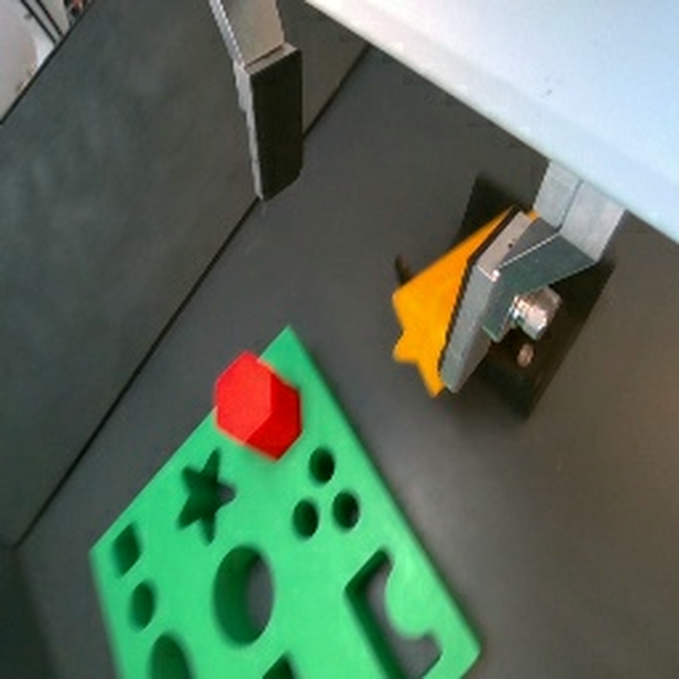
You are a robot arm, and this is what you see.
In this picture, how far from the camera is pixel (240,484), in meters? about 0.334 metres
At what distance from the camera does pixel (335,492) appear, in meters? about 0.308 metres
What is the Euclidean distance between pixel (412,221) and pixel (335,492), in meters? about 0.213 metres
